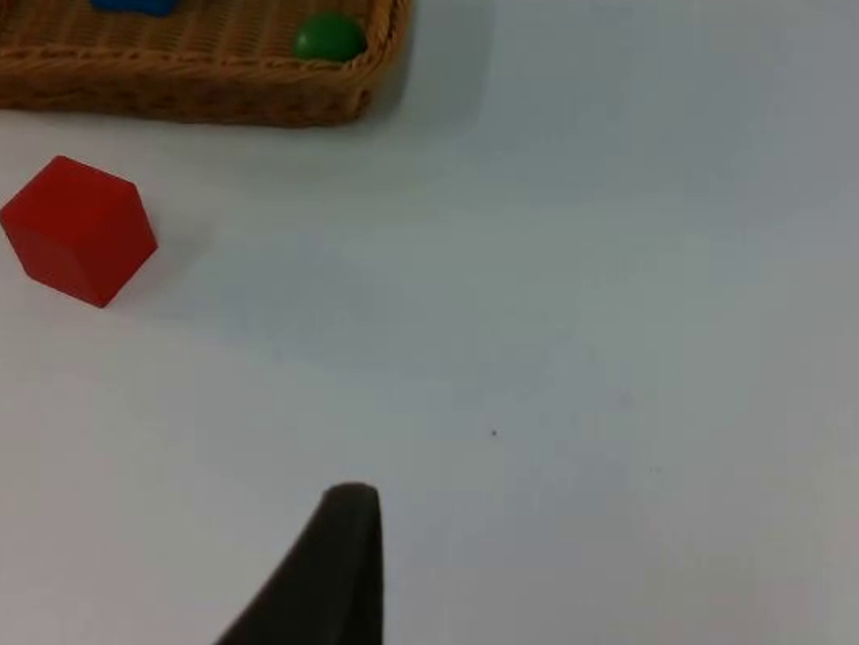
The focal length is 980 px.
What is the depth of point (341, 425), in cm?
45.7
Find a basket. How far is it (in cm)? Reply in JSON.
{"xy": [5, 26], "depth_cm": 64.4}
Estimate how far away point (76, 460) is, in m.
0.45
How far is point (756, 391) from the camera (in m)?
0.47
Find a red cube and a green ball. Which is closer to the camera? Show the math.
Red cube: pixel (78, 227), depth: about 47.2 cm
Green ball: pixel (332, 34), depth: about 56.9 cm
Depths: 47.2 < 56.9
Closer to the camera: red cube
